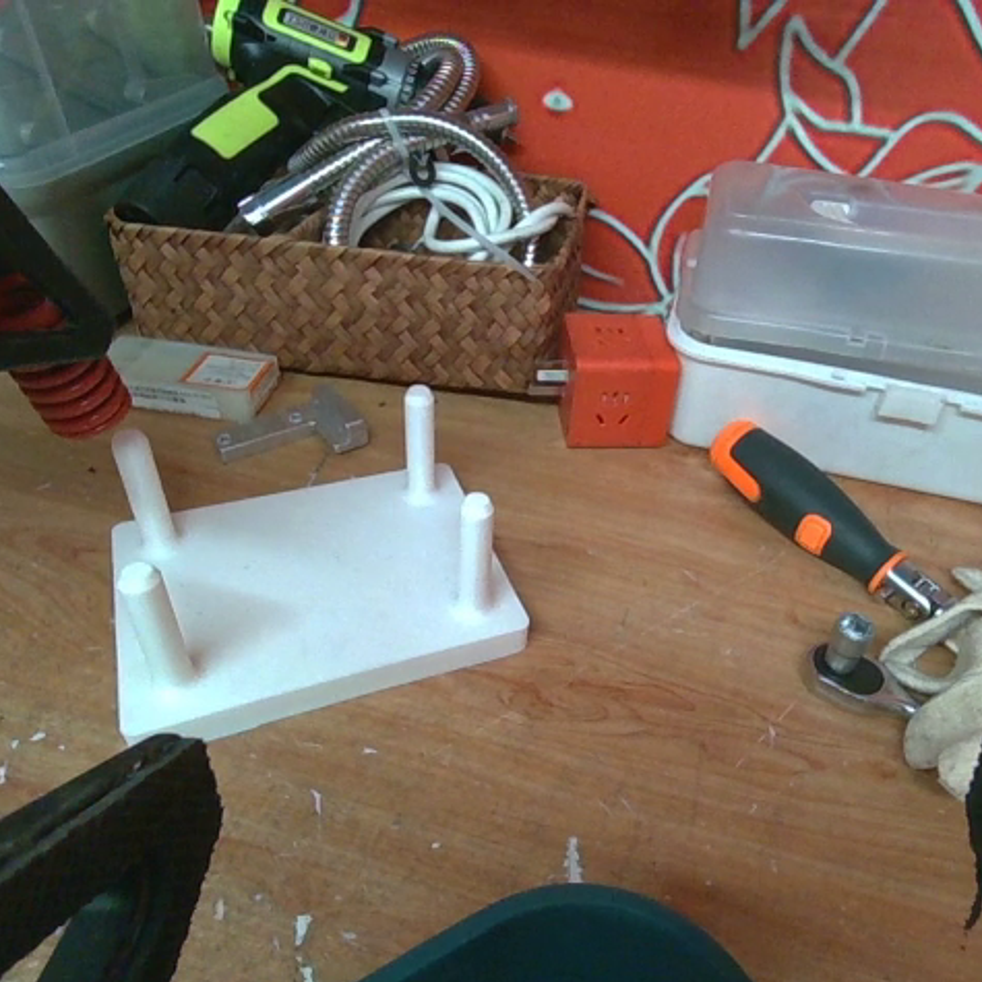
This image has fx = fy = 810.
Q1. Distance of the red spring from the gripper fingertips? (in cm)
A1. ~25.3 cm.

